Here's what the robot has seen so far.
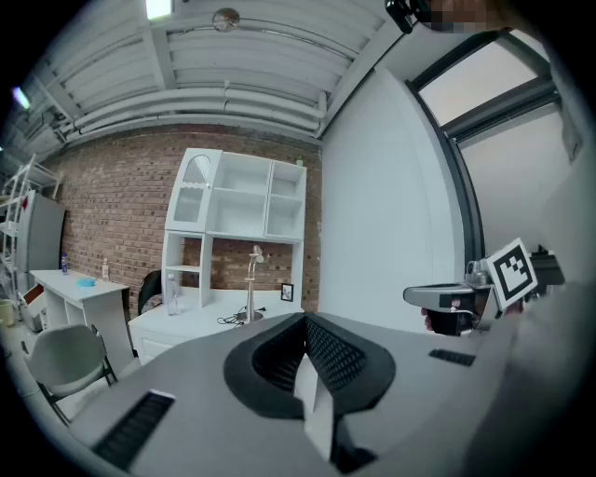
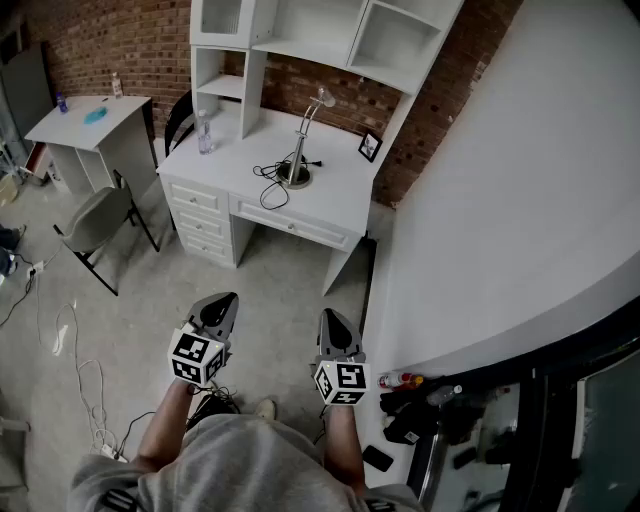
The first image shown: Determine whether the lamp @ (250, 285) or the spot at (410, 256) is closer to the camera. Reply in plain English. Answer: The spot at (410, 256) is nearer.
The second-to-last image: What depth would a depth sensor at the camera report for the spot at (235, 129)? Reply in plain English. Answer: 49.8 inches or so.
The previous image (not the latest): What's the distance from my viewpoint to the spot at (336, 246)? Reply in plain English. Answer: The depth is 47.0 inches.
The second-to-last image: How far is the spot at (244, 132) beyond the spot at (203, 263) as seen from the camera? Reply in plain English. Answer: Estimated 18.6 inches.
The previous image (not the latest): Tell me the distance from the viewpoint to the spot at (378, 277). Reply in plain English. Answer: Maybe 29.9 inches.
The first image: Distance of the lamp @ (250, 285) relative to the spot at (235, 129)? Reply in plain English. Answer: Roughly 65.0 inches.
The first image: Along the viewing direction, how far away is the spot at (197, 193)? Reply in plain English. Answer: Maybe 32.5 inches.
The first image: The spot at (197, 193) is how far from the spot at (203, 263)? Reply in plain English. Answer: Approximately 19.1 inches.
